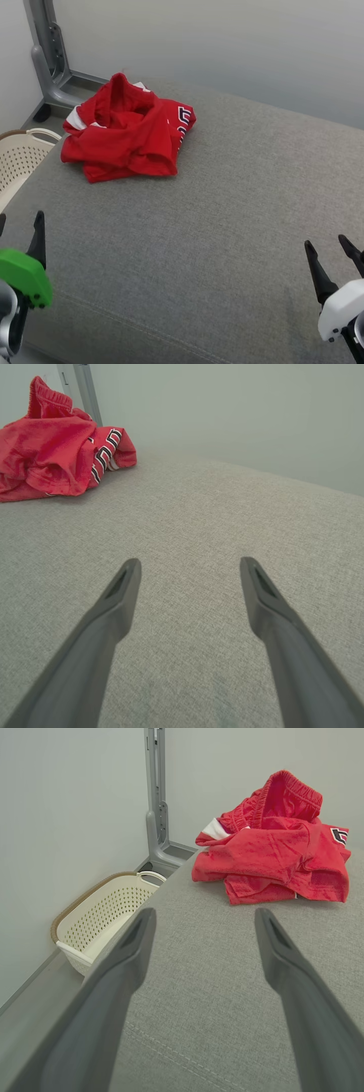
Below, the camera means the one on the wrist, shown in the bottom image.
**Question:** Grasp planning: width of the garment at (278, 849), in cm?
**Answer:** 22.4 centimetres

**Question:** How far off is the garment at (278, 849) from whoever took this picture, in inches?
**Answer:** 11.2 inches

